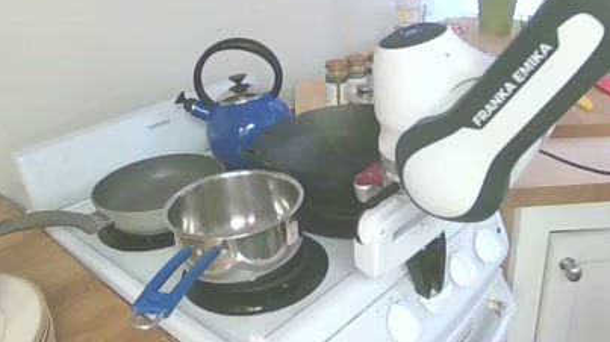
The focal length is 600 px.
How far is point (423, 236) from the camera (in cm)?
67.3
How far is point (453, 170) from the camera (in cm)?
47.4
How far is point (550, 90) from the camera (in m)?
0.415
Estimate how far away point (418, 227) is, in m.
0.662
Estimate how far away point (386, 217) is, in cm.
62.4
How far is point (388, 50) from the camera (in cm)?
57.6
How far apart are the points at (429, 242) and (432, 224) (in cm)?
3.2
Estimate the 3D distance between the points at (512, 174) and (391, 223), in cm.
17.8
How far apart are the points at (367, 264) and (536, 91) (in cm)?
29.8
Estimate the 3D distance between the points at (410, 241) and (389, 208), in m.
0.055
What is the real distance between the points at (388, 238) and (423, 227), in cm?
5.8
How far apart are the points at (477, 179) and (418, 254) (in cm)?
24.9
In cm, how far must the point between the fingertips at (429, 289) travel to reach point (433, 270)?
4.3
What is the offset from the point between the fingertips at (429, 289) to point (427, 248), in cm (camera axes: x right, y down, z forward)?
-1.4, -6.2, -5.1
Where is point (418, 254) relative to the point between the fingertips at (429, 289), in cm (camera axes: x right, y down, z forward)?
-2.6, -5.7, -5.8
